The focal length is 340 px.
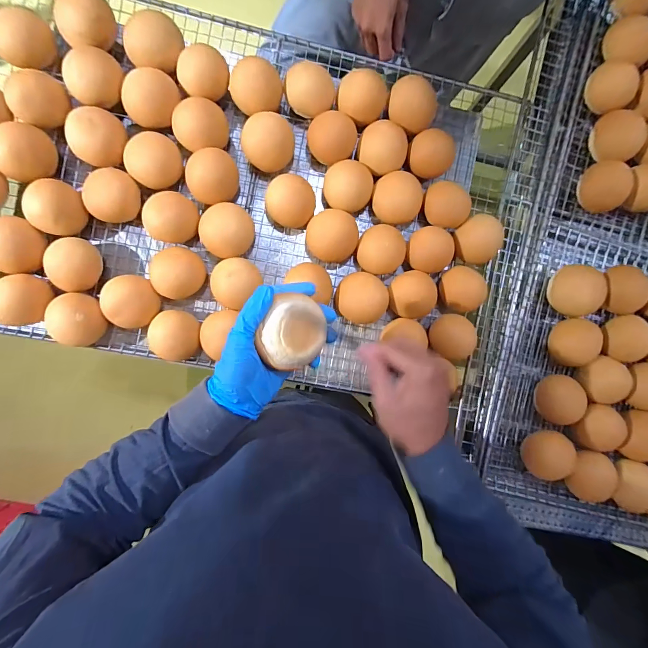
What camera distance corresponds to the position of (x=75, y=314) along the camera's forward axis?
472mm

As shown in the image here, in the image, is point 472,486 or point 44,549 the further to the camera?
point 472,486

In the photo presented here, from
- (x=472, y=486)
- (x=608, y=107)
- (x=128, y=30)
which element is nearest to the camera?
(x=472, y=486)

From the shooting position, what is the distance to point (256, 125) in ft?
1.590

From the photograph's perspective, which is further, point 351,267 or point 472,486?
point 351,267

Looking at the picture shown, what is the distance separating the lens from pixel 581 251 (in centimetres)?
57.6

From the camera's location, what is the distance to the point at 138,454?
13.10 inches

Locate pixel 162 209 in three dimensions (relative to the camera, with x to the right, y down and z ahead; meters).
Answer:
(-0.234, -0.165, 0.491)

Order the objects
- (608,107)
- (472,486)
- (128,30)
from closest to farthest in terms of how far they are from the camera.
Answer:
(472,486) < (128,30) < (608,107)

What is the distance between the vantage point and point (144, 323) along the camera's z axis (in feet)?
1.703

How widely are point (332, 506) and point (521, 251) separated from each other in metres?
0.508

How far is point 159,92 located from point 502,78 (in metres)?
0.836

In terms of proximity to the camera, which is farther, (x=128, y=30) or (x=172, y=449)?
(x=128, y=30)

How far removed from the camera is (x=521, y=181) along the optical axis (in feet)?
1.889

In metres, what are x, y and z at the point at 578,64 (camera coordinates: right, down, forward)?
(0.418, -0.427, 0.559)

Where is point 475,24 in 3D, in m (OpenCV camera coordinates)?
(0.251, -0.496, 0.563)

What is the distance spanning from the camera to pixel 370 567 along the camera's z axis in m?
0.261

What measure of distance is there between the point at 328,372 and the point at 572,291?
1.316 feet

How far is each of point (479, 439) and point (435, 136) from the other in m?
0.488

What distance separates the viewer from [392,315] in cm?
57.1

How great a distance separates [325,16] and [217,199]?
1.224ft

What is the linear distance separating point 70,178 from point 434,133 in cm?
56.2

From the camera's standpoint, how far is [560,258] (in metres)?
0.583
